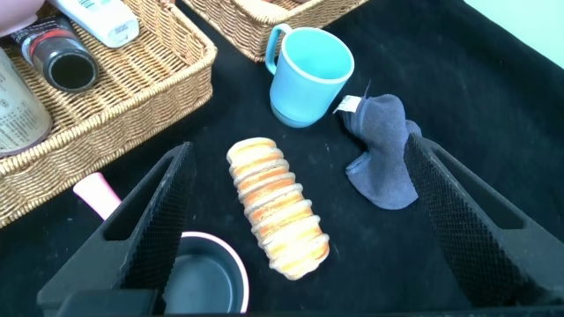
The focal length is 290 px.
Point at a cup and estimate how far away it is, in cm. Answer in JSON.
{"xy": [308, 78], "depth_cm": 27.9}
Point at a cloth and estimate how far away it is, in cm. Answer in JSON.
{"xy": [379, 124], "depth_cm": 33.0}
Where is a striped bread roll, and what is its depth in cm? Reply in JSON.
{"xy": [293, 239], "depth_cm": 25.5}
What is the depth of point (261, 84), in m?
0.381
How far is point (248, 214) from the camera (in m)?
0.274
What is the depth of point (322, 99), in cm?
31.0
